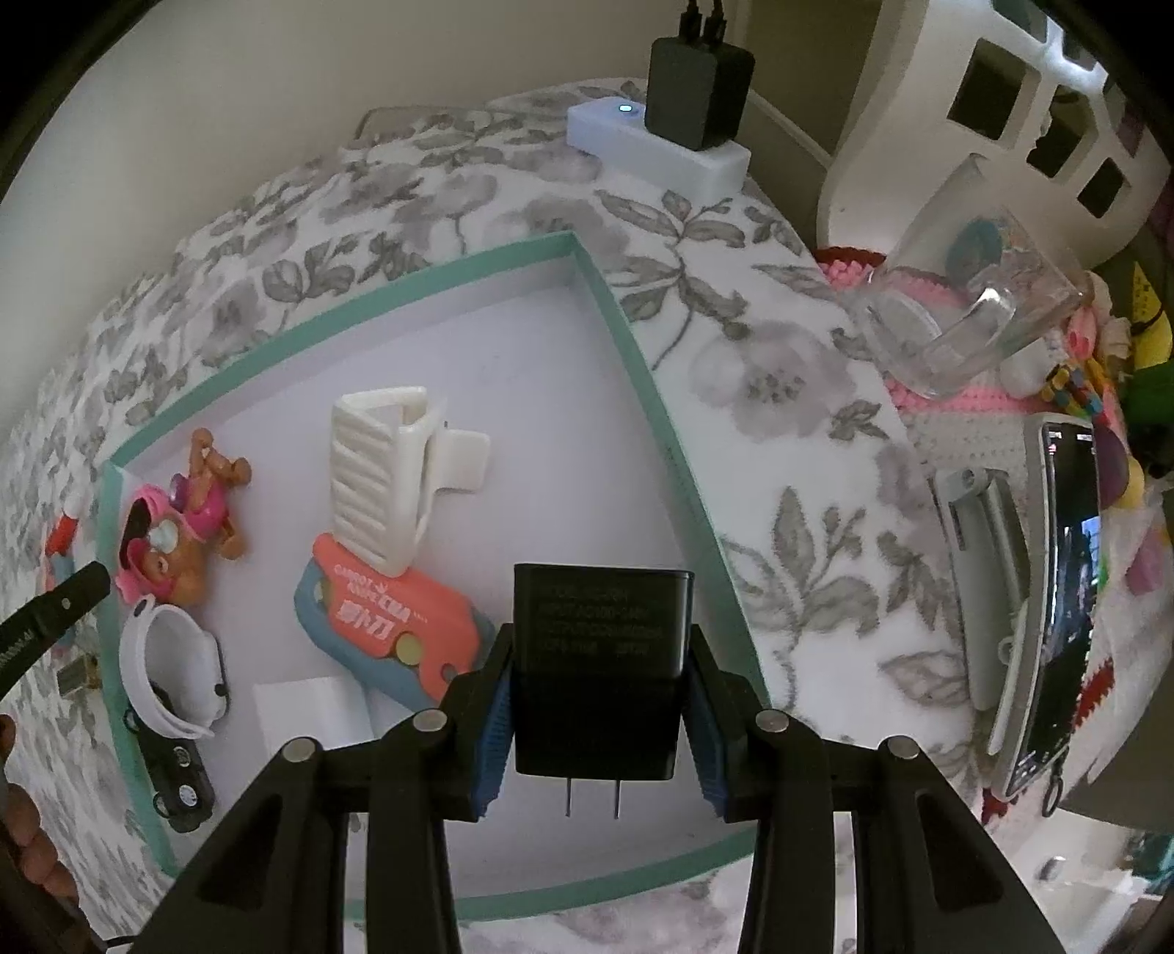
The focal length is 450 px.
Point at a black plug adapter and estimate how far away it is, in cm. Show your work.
Pixel: (601, 641)
Endpoints: (512, 670), (683, 677)
Apparent span = √((683 - 512)² + (677 - 670)²) = 171 px
Actual span ≈ 3.7 cm
Depth = focal length × actual span / apparent span = 450 × 3.7 / 171 = 9.7 cm
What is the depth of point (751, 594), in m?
0.151
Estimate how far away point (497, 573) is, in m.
0.153
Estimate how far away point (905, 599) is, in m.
0.148
